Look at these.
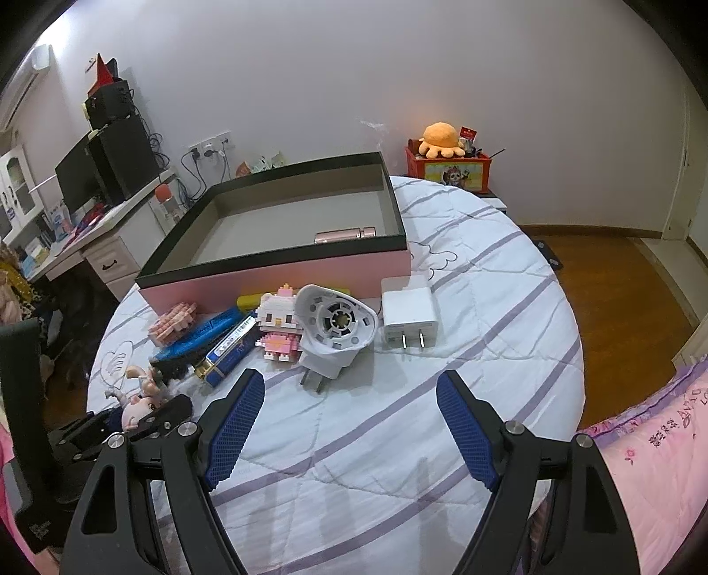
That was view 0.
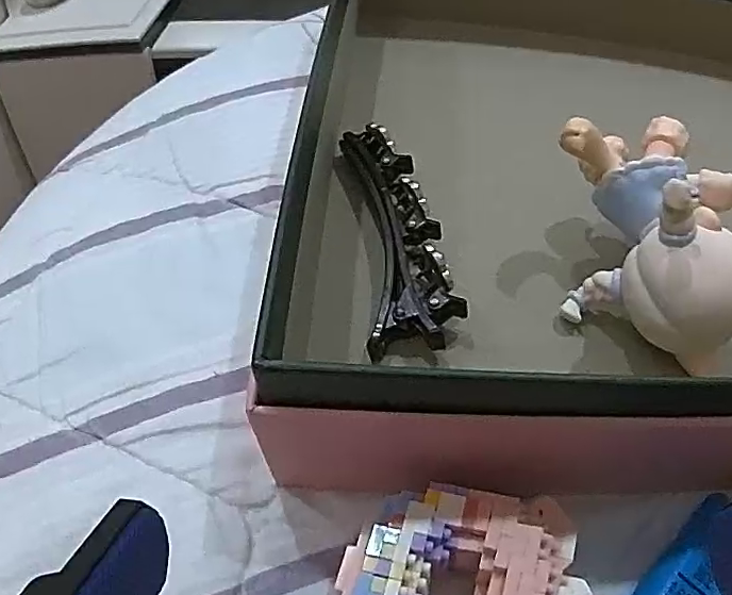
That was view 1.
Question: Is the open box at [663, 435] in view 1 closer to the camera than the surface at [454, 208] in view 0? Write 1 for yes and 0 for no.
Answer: 1

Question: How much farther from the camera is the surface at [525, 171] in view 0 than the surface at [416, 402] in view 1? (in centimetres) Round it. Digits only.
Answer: 96

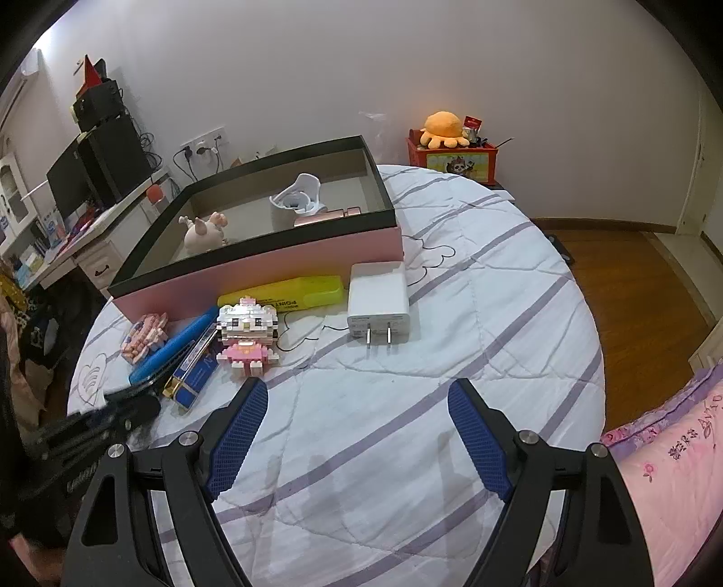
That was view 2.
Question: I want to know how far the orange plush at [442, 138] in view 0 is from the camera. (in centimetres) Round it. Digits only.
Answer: 87

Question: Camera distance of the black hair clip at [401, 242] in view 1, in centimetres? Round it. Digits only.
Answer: 20

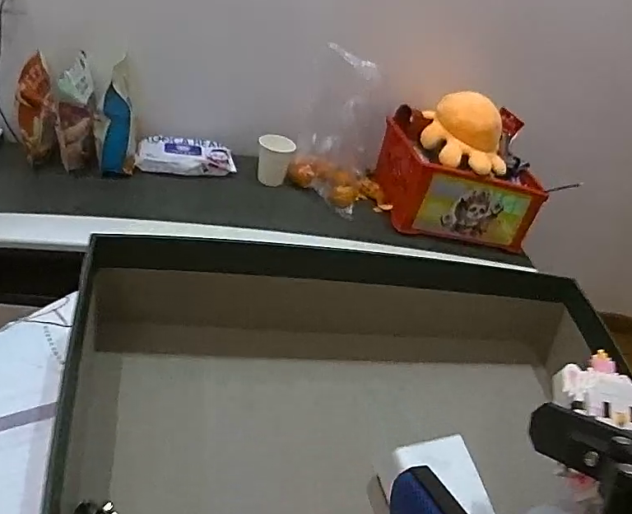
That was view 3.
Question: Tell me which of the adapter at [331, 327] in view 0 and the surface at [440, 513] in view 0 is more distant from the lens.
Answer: adapter at [331, 327] in view 0

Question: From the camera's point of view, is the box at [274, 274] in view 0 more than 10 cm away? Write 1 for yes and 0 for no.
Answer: 1

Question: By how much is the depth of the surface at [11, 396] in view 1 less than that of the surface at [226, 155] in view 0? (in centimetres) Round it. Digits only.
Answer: 88

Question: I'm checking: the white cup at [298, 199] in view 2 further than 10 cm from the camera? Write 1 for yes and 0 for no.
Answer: 1

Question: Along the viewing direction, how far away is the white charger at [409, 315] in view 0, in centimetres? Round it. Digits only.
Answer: 19

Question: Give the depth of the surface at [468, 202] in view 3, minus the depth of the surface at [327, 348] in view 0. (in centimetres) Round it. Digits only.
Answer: 82

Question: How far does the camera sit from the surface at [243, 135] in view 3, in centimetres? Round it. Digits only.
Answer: 107

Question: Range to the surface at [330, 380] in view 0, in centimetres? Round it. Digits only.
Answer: 19

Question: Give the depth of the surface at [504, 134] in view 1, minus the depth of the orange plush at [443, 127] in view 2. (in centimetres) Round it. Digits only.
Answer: -57

